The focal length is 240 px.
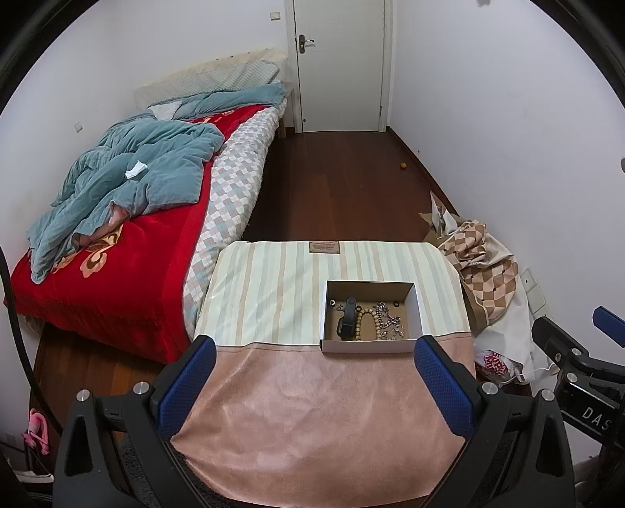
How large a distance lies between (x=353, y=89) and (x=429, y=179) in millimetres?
1201

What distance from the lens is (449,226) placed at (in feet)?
3.234

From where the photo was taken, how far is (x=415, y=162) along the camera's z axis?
1.737 m

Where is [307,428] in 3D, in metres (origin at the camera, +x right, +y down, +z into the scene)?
(-0.010, 0.300, 0.337)

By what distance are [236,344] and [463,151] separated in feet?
4.650

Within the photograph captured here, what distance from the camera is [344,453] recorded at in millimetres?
301

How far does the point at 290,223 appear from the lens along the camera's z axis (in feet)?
4.446

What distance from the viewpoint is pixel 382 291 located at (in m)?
0.471

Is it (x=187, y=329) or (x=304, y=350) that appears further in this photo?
(x=187, y=329)

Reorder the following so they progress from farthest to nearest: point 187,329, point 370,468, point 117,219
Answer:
point 117,219, point 187,329, point 370,468

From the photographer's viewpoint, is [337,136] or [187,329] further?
[337,136]

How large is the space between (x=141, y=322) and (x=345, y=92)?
2.390m

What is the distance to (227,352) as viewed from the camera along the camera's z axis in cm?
43.3

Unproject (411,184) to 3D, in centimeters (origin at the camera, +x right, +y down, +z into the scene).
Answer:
(71.4, -50.7, 159.7)

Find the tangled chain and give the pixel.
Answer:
[388, 320]

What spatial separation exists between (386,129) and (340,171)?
1.070 m

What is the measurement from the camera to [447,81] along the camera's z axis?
1.010 metres

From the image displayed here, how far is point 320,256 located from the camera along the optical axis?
0.587 metres

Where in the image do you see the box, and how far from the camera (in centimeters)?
[371,346], 39.1 centimeters
